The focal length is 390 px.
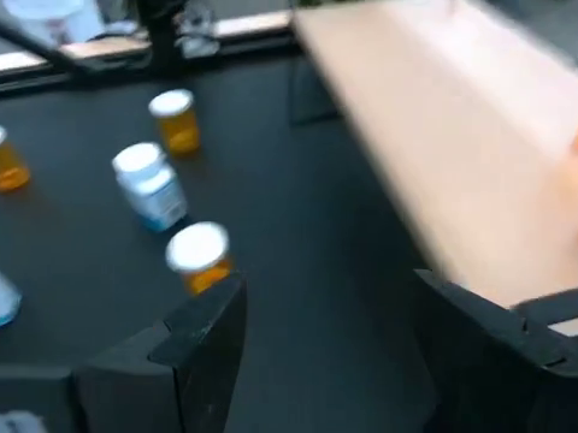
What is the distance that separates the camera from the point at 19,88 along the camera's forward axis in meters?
0.615

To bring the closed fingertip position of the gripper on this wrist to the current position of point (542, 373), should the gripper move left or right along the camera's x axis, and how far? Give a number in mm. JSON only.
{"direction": "right", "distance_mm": 27}

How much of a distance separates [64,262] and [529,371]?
43.1 centimetres

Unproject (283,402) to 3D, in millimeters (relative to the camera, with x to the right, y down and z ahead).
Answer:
(-4, 142, 297)

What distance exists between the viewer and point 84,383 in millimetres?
36

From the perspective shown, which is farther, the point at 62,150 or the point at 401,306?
the point at 62,150

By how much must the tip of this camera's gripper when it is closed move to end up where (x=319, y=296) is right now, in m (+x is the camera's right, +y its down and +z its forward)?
(0.017, 0.054, 0.247)

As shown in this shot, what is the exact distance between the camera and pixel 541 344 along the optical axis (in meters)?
0.063

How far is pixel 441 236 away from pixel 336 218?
208 millimetres

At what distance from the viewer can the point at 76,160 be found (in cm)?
50.5

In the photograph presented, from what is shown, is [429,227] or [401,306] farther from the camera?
[401,306]

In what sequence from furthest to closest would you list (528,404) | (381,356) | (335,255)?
(335,255) → (381,356) → (528,404)

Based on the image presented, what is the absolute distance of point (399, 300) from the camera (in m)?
0.349

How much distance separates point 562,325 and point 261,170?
0.369 meters

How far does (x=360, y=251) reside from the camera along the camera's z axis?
15.21 inches

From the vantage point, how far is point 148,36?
24.14 inches

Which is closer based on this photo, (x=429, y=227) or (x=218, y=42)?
(x=429, y=227)

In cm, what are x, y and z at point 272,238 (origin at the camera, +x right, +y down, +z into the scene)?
(-1.7, 2.3, 40.4)

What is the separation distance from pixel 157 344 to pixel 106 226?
405 millimetres

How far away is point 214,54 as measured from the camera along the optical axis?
644mm

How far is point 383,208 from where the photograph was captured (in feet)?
1.386

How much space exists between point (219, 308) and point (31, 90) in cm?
70.7

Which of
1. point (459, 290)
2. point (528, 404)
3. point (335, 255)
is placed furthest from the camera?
point (335, 255)

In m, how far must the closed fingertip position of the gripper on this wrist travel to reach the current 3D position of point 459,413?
0.044

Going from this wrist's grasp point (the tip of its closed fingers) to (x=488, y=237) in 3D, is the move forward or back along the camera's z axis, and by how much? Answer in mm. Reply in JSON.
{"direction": "forward", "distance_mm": 100}

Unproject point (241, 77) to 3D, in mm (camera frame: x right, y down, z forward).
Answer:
(-76, -221, 621)

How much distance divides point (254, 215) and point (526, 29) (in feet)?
9.069
